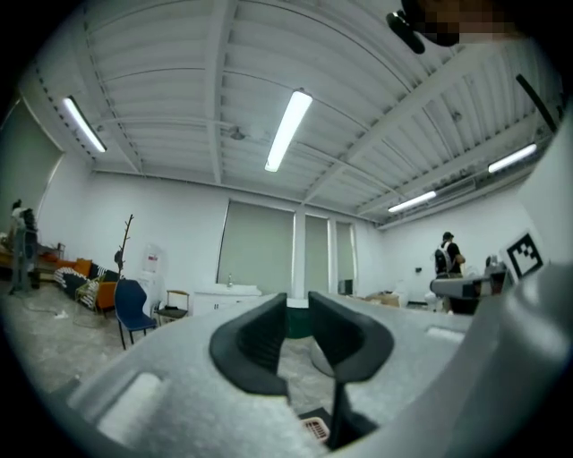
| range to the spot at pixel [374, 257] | 3.81 m |
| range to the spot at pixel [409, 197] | 2.68 m |
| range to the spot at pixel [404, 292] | 2.96 m |
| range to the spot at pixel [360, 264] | 3.50 m |
